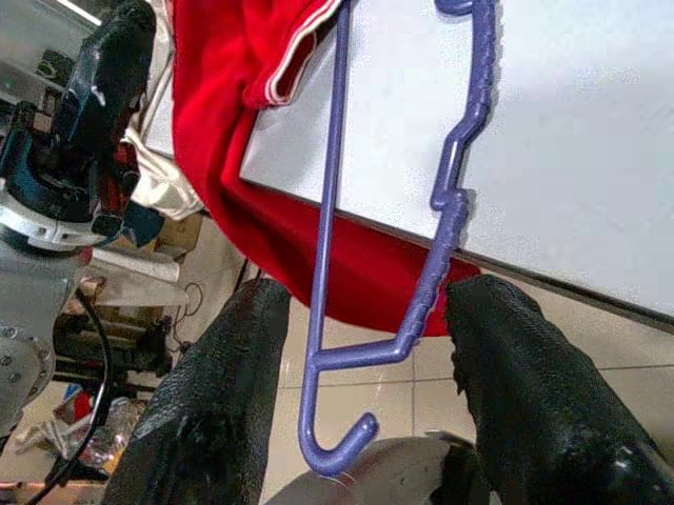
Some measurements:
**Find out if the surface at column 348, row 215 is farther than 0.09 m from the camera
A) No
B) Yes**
B)

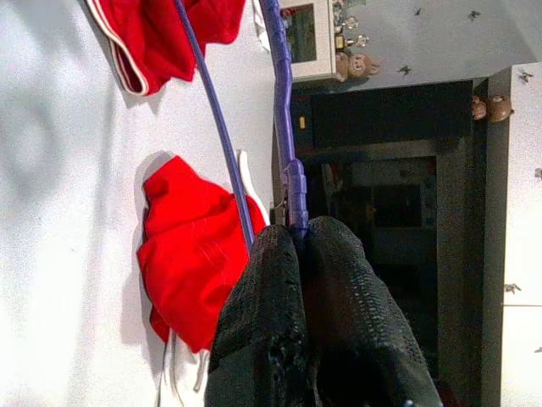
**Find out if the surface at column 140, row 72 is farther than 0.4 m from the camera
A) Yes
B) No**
B)

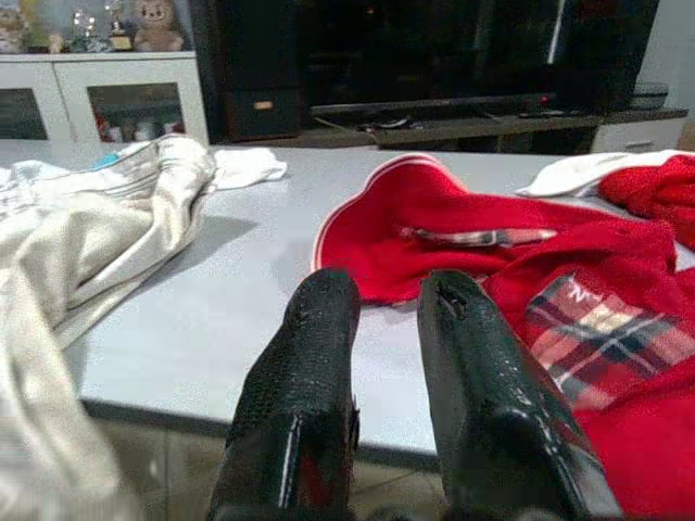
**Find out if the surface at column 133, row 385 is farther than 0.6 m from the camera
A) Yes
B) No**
B)

